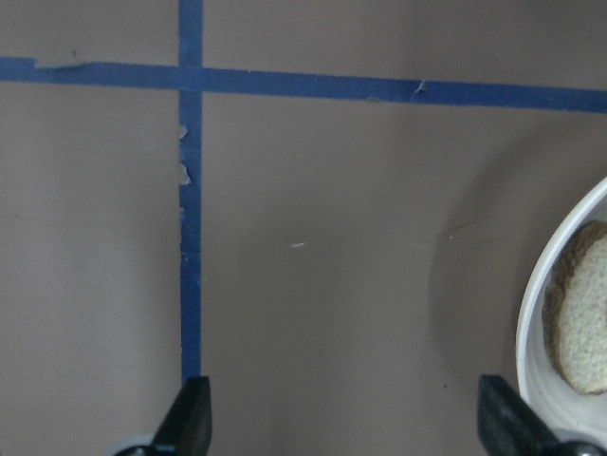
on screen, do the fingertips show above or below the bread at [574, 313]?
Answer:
The fingertips appear below the bread at [574, 313] in the frame.
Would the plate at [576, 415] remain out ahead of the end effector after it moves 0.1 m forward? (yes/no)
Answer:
No.
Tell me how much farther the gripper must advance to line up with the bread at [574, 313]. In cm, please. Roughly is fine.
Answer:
Close to 3 cm.
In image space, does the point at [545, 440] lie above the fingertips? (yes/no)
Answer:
No.
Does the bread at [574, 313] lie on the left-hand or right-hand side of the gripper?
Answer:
The answer is right.
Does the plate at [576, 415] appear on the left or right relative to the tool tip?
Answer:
Hmm, right.
